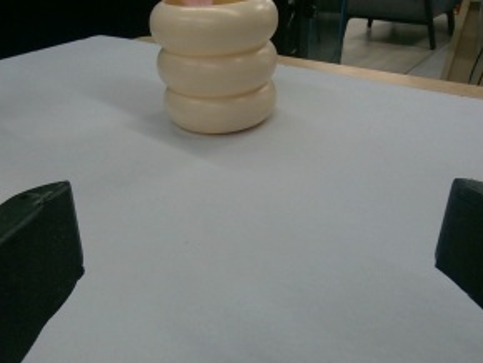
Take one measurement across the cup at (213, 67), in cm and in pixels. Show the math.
Actual size ~ 9.4 cm
Opposite edges: (159, 67), (273, 67)
Size in pixels = 273 - 159 = 114 px
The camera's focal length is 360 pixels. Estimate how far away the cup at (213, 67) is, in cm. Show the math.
Depth = focal length * actual size / size in pixels = 360 * 9.4 / 114 = 29.7 cm
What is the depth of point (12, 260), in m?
0.065
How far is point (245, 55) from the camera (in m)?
0.279
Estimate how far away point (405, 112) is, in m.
0.329
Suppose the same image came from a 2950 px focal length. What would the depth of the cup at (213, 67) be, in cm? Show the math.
Depth = focal length * actual size / size in pixels = 2950 * 9.4 / 114 = 243.2 cm
